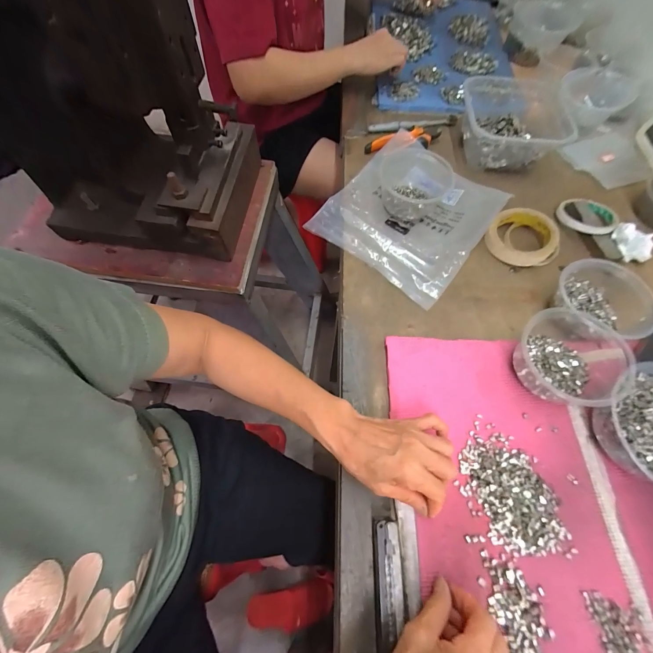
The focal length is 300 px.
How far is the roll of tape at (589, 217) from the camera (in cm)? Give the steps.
Edge pixels: (557, 206), (616, 227)
Real span across the view ≈ 10.3 cm
Apparent span = √((616 − 557)² + (227 − 206)²) = 63 px
Distance from the camera = focal length × real span ÷ apparent span = 300 × 10.3 ÷ 63 = 49.0 cm
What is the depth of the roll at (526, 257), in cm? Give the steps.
Edge pixels: (484, 237), (560, 237)
Real span across the view ≈ 12.0 cm
Apparent span = 560 − 484 = 76 px
Distance from the camera = focal length × real span ÷ apparent span = 300 × 12.0 ÷ 76 = 47.4 cm
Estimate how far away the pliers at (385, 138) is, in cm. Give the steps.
Edge pixels: (365, 145), (440, 135)
Real span across the view ≈ 14.1 cm
Apparent span = √((440 − 365)² + (145 − 135)²) = 76 px
Distance from the camera = focal length × real span ÷ apparent span = 300 × 14.1 ÷ 76 = 55.7 cm
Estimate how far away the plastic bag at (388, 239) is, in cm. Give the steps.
Edge pixels: (353, 177), (468, 256)
Real span across the view ≈ 22.9 cm
Apparent span = √((468 − 353)² + (256 − 177)²) = 140 px
Distance from the camera = focal length × real span ÷ apparent span = 300 × 22.9 ÷ 140 = 49.1 cm
